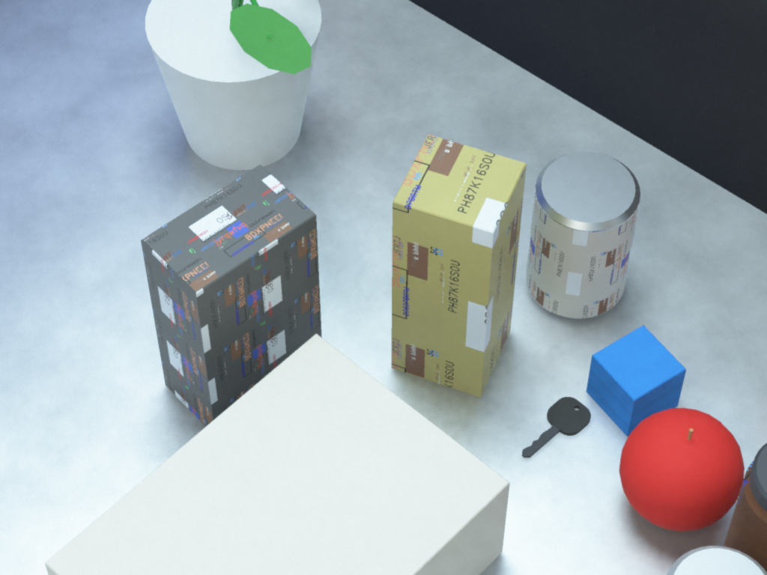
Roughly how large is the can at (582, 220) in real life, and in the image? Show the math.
Physical size ≈ 12.5 cm
Edge pixels: (567, 316), (594, 152)
Apparent size = √((594 − 567)² + (316 − 152)²) = 166 px
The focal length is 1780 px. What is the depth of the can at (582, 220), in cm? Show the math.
Depth = focal length × physical size / apparent size = 1780 × 12.5 / 166 = 134.0 cm
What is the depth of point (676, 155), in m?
1.67
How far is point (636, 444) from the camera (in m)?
1.18
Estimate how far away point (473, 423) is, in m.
1.26
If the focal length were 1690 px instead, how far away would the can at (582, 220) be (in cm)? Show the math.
Depth = focal length × physical size / apparent size = 1690 × 12.5 / 166 = 127.3 cm
